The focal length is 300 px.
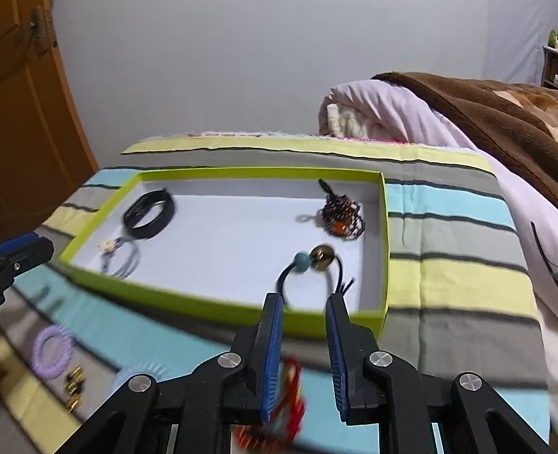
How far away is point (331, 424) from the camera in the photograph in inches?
5.28

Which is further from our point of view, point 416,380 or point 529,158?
point 529,158

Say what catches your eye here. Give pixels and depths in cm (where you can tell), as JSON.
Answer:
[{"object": "dark bead bracelet", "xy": [342, 216]}, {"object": "flower charm", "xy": [119, 259], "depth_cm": 25.3}, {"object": "red-orange bracelet", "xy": [275, 410]}, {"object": "black band", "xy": [149, 214]}, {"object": "purple coil ring", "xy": [52, 348]}, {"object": "teal bead", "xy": [301, 259], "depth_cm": 21.4}]

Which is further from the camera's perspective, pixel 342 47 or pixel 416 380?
pixel 342 47

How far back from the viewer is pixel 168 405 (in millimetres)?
64

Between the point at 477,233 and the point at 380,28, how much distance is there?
1272 millimetres

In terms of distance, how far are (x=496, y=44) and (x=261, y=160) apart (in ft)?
5.80

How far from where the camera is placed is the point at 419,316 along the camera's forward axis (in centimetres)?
17.2

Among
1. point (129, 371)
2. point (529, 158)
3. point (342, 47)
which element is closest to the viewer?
point (129, 371)

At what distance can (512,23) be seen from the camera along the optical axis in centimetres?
101.2

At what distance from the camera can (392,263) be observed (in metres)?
0.21

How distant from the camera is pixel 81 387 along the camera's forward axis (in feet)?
0.52

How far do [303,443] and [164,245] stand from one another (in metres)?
0.21

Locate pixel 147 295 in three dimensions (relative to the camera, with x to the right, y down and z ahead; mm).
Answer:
(-95, 49, 194)

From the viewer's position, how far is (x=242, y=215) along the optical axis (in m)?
0.28

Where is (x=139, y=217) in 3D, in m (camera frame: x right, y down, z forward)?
(-0.152, -0.011, 0.297)

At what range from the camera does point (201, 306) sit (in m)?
0.18

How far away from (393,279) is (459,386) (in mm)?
148
